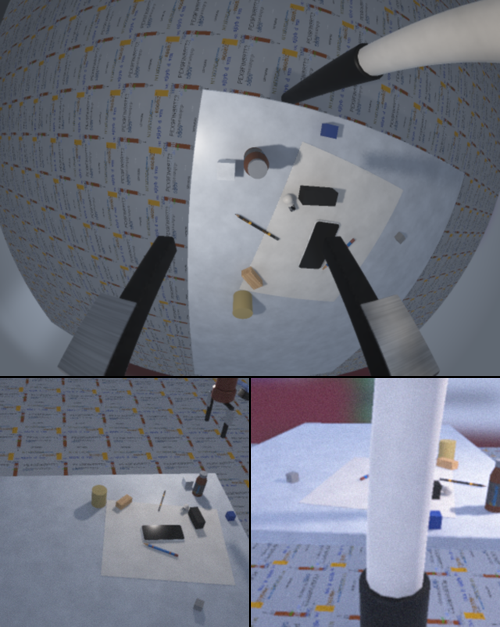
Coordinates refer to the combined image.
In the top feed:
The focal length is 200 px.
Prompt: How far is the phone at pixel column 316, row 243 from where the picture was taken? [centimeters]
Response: 46.4 cm

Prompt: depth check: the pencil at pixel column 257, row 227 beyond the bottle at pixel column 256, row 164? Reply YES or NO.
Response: YES

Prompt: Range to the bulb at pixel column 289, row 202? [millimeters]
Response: 410 mm

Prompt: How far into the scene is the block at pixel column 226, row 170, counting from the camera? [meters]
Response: 0.374 m

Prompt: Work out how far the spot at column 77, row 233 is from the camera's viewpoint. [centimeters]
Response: 141.4 cm

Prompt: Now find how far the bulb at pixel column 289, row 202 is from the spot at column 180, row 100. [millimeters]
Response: 1056 mm

